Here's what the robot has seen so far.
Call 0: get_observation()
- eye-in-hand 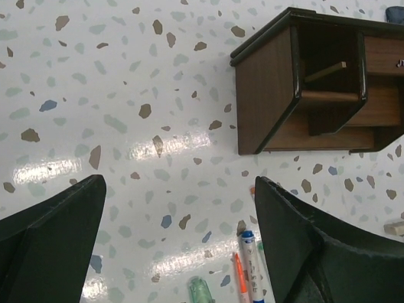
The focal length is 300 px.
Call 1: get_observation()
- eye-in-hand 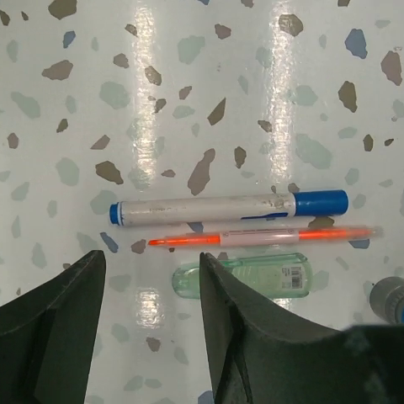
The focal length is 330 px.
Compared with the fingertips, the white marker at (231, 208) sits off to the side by 48 millimetres right.
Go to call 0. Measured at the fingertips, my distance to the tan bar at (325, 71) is 258 millimetres.
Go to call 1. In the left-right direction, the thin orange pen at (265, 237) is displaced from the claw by 70 millimetres right.
